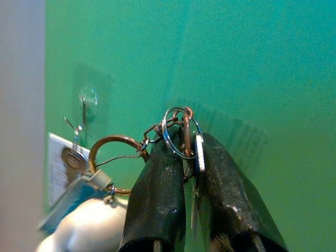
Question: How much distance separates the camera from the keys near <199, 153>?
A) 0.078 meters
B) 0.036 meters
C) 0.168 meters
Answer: A) 0.078 meters

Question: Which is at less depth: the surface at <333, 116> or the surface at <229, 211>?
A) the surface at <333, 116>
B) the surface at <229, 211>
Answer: B) the surface at <229, 211>

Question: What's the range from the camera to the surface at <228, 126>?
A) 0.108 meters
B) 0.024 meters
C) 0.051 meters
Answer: A) 0.108 meters

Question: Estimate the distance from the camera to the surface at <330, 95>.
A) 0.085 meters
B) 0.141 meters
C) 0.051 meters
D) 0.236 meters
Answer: A) 0.085 meters

